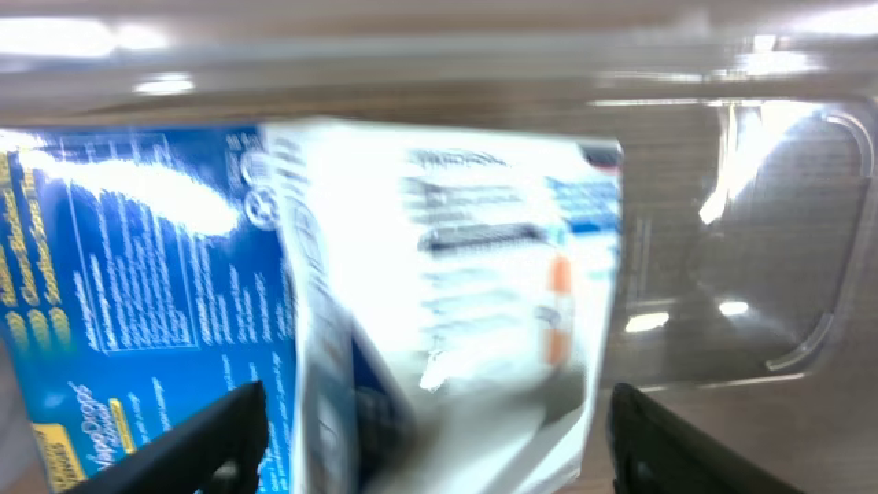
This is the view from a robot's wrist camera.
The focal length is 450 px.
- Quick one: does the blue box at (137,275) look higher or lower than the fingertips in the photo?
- Higher
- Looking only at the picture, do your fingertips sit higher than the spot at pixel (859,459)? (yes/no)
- Yes
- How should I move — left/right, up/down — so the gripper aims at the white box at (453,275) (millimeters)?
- Right 4 mm, then up 18 mm
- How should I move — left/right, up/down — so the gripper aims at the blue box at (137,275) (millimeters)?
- Left 77 mm, then up 16 mm
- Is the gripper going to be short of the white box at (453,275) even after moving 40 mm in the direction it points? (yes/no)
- No
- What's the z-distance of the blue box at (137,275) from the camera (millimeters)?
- 114 mm
